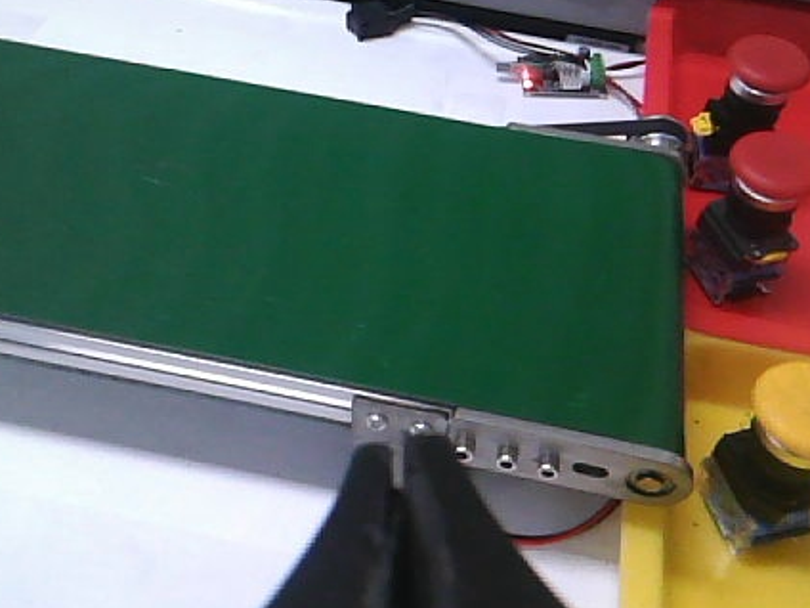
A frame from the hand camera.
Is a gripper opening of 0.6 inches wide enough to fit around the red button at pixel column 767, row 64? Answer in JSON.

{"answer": false}

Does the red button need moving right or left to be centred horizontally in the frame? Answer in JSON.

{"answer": "left"}

